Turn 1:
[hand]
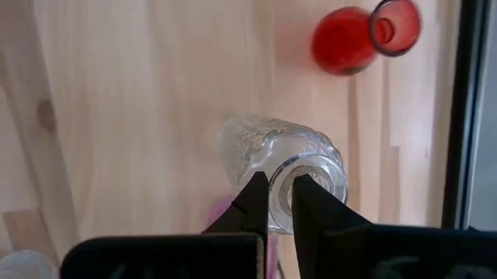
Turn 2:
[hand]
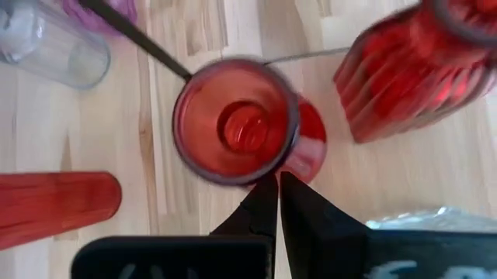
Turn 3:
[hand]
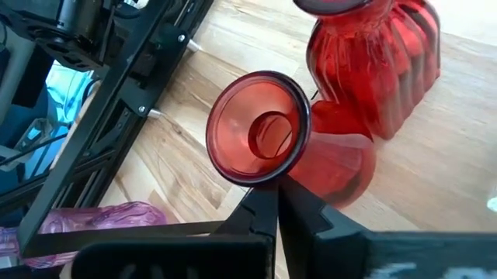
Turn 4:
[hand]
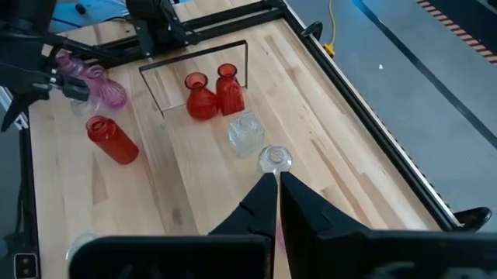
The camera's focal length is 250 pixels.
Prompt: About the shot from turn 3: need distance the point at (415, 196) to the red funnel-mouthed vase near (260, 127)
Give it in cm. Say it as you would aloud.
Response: Eleven centimetres.

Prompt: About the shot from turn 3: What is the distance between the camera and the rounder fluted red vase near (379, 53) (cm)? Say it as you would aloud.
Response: Ten centimetres.

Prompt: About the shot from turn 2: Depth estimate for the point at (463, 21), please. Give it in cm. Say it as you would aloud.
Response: Seven centimetres.

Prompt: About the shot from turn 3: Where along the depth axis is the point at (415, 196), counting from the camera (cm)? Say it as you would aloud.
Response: Fifteen centimetres.

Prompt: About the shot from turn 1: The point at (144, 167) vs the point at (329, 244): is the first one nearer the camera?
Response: No.

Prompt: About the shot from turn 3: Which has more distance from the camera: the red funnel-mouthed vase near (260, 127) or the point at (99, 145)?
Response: The point at (99, 145).

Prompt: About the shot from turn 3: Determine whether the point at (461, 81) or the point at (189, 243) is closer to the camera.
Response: The point at (189, 243).

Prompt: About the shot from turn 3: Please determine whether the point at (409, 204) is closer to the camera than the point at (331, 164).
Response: No.

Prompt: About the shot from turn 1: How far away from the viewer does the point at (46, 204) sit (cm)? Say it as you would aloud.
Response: Twenty-eight centimetres.

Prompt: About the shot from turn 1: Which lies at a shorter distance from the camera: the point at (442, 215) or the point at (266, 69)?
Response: The point at (266, 69).

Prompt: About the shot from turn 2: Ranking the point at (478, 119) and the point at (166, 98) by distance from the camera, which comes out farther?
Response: The point at (166, 98).

